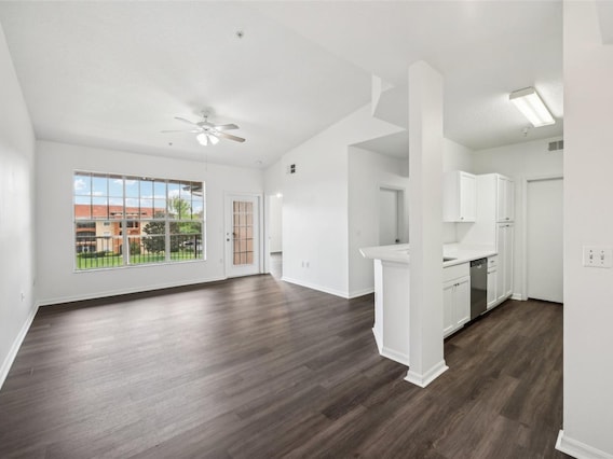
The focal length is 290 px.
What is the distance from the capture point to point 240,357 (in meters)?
2.96

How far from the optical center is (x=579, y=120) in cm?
157

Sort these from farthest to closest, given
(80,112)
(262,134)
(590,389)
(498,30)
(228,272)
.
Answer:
1. (228,272)
2. (262,134)
3. (80,112)
4. (498,30)
5. (590,389)

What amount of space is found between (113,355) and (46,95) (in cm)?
334

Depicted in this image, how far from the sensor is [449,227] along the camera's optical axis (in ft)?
16.2

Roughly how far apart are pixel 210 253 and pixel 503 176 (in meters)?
6.04

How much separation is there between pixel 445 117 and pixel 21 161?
529cm

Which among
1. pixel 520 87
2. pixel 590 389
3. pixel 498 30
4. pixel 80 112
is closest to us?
pixel 590 389

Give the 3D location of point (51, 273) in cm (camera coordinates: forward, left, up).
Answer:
(510, 429, -74)

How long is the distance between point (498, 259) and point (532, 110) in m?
2.20

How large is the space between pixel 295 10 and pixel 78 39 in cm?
233

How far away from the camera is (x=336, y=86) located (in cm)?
409

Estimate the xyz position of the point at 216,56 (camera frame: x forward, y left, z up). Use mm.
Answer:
(3256, 989, 1919)

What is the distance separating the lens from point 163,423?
202 centimetres

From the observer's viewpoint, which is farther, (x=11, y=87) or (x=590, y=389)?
(x=11, y=87)

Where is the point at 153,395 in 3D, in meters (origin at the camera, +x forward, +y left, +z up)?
(2.36, 1.20, -1.32)

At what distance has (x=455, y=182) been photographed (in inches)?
171

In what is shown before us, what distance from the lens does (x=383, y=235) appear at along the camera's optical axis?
20.0 ft

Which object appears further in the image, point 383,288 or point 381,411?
point 383,288

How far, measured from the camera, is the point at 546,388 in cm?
226

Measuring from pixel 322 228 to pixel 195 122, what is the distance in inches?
112

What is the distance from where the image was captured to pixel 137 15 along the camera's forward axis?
2.70m

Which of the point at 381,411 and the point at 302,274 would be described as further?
the point at 302,274
